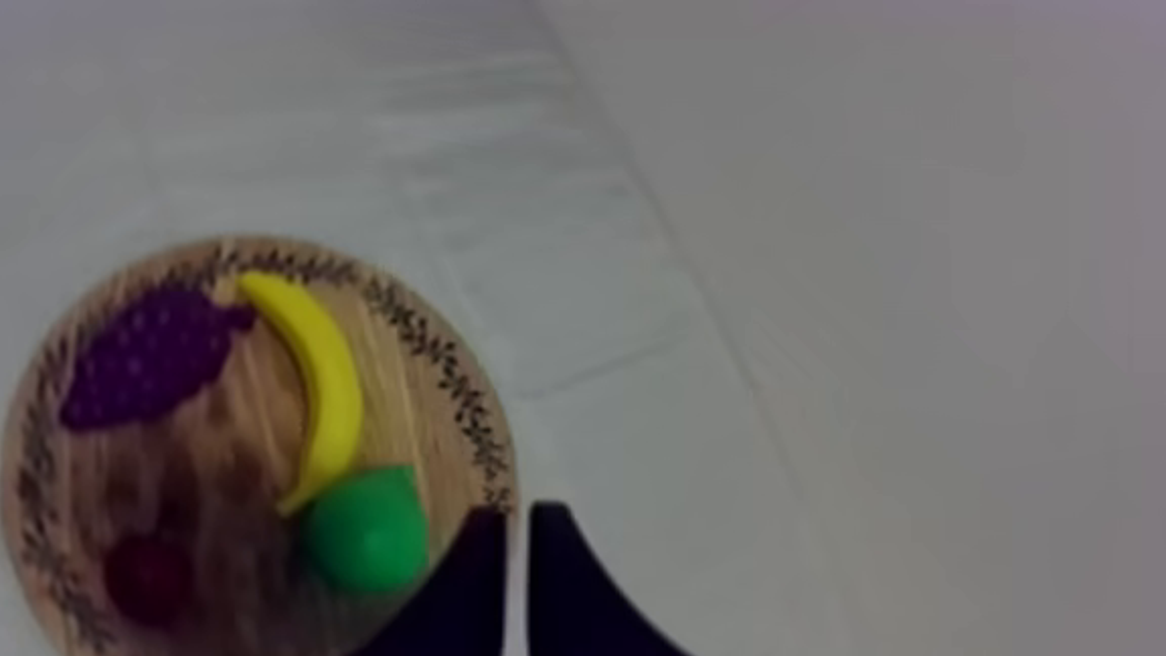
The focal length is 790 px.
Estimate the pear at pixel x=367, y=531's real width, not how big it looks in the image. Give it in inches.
2.5 in
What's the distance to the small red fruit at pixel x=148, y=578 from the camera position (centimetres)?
34.4 cm
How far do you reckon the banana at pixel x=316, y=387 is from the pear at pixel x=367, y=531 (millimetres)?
91 mm
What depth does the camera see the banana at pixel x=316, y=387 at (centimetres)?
42.6 cm
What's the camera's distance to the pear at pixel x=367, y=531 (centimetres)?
38.6 cm
